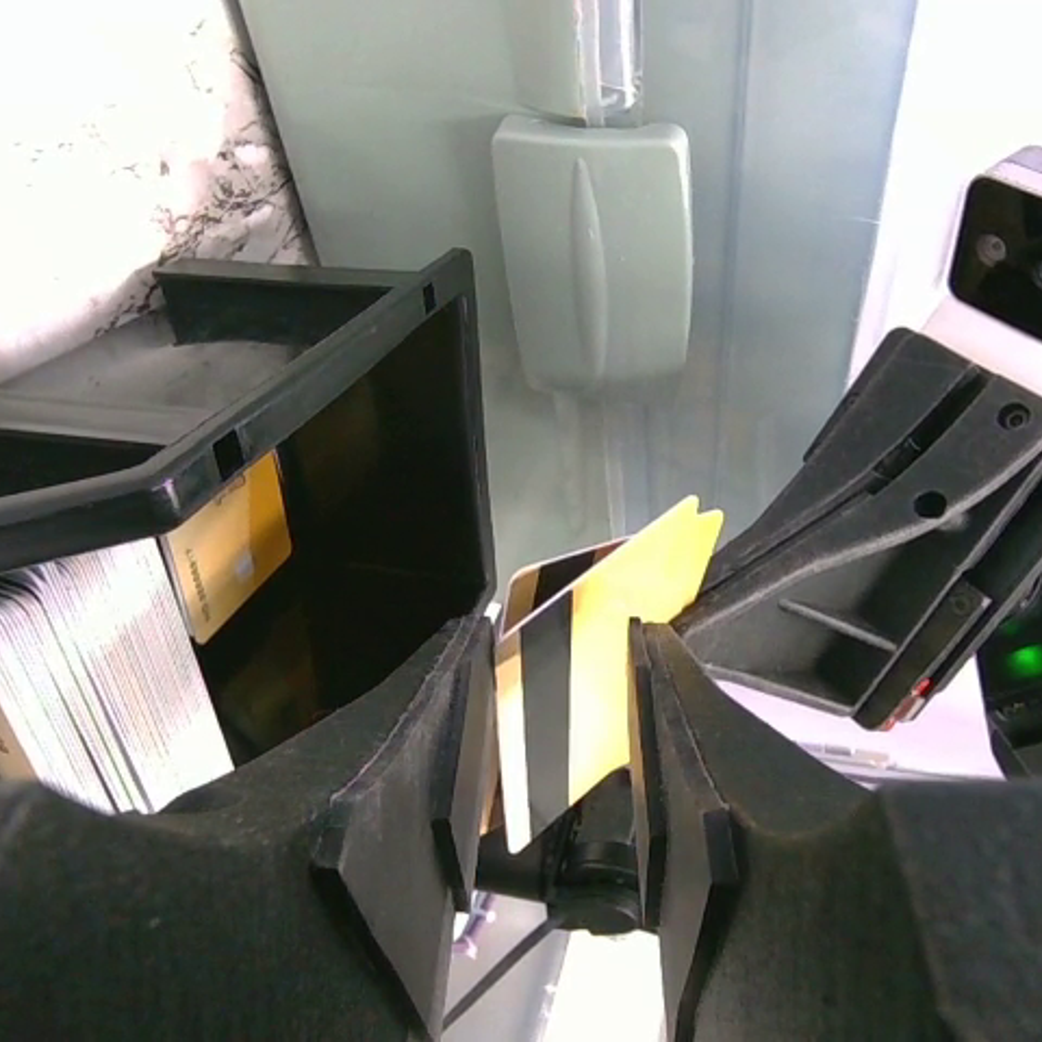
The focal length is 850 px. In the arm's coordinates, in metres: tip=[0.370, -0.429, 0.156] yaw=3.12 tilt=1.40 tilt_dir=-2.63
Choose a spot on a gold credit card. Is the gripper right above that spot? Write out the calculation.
Gold credit card: pixel (569, 606)
Spot straight below the gripper: (166, 602)
Offset right in the image: about 0.019 m
Offset up in the image: about -0.003 m
Image right, in the arm's axes = (cos(yaw), sin(yaw)) = (cos(3.12), sin(3.12)) = (-1.000, 0.022)
Image up, in the arm's axes = (-sin(yaw), cos(yaw)) = (-0.022, -1.000)
Move = offset right * image right + offset up * image up = 0.019 * (-1.000, 0.022) + (-0.003) * (-0.022, -1.000) = (-0.019, 0.003) m
Goal = tip + move = (0.370, -0.429) + (-0.019, 0.003) = (0.351, -0.426) m
Distance to move = sqrt((-0.019)^2 + 0.003^2) = 0.019 m
Lined up (within 0.02 m)? 0.019 < 0.02, so yes
